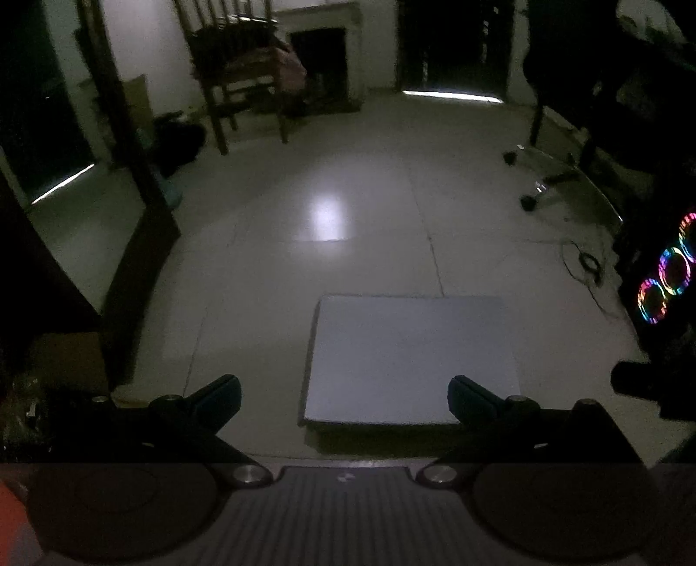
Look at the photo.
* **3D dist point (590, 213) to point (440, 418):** 1114 mm
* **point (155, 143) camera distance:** 1216 mm
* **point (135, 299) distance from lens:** 800 mm
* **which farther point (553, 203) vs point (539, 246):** Point (553, 203)
